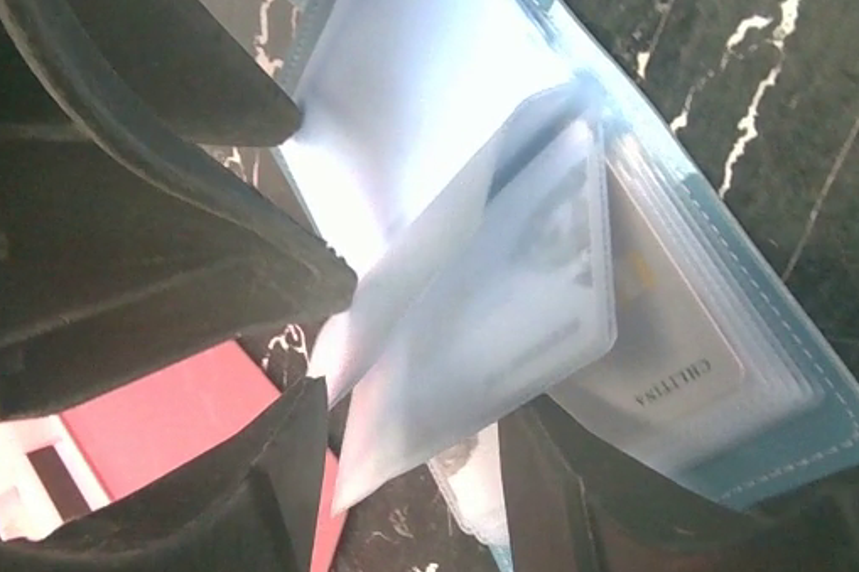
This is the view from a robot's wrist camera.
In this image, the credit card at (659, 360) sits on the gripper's right.
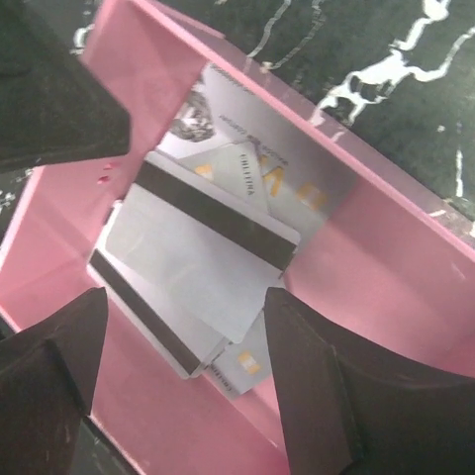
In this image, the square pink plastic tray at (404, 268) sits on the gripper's right.
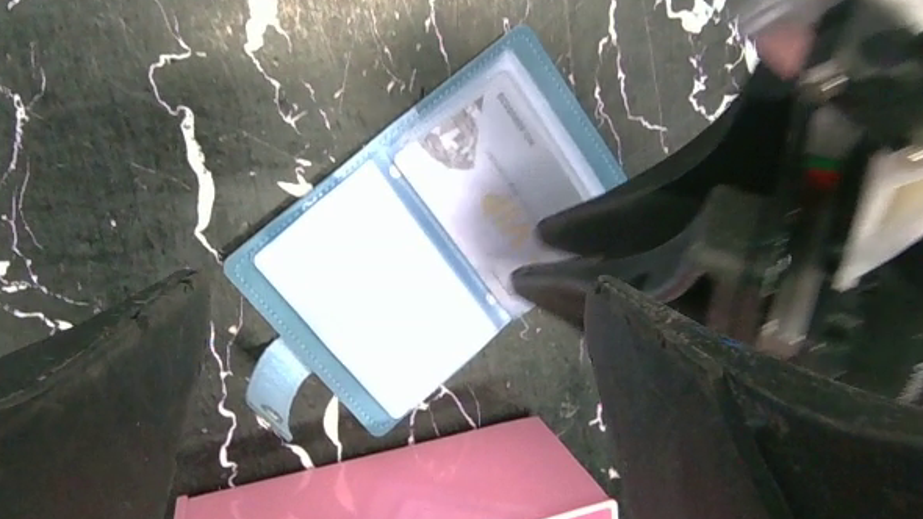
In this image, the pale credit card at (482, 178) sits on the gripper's right.
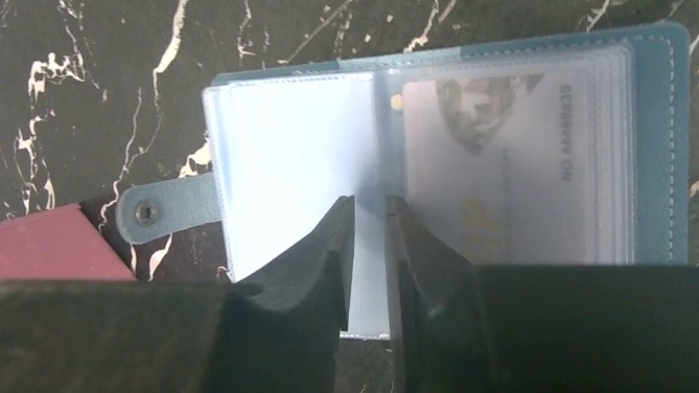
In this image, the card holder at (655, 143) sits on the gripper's right.
